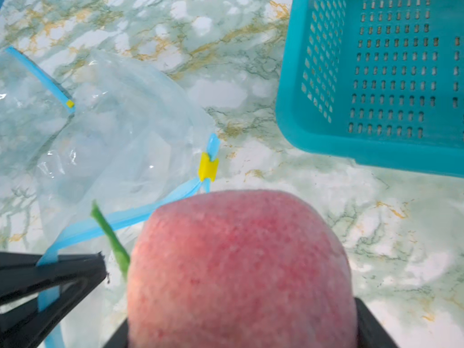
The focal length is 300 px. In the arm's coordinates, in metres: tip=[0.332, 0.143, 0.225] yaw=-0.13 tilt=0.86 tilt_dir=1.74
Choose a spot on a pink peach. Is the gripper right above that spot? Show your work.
Pink peach: pixel (240, 292)
Spot straight below the gripper: (238, 317)
Error right in the picture ≈ 0.012 m
Error up in the picture ≈ 0.010 m
Picture right, in the arm's axes = (cos(yaw), sin(yaw)) = (cos(-0.13), sin(-0.13)) = (0.992, -0.130)
Picture up, in the arm's axes = (-sin(yaw), cos(yaw)) = (0.130, 0.992)
Move = error right * picture right + error up * picture up = 0.012 * (0.992, -0.130) + 0.010 * (0.130, 0.992) = (0.013, 0.008) m
Target = tip + move = (0.332, 0.143) + (0.013, 0.008) = (0.345, 0.151) m
Distance to move = sqrt(0.013^2 + 0.008^2) = 0.015 m
Lined up (within 0.02 m)? 0.015 < 0.02, so yes
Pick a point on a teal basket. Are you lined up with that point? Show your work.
Teal basket: pixel (395, 161)
Spot straight below the gripper: (238, 317)
Error right in the picture ≈ 0.070 m
Error up in the picture ≈ 0.073 m
Picture right, in the arm's axes = (cos(yaw), sin(yaw)) = (cos(-0.13), sin(-0.13)) = (0.992, -0.130)
Picture up, in the arm's axes = (-sin(yaw), cos(yaw)) = (0.130, 0.992)
Move = error right * picture right + error up * picture up = 0.070 * (0.992, -0.130) + 0.073 * (0.130, 0.992) = (0.079, 0.063) m
Target = tip + move = (0.332, 0.143) + (0.079, 0.063) = (0.411, 0.206) m
Distance to move = sqrt(0.079^2 + 0.063^2) = 0.101 m
Lined up (within 0.02 m)? 0.101 >= 0.02, so no
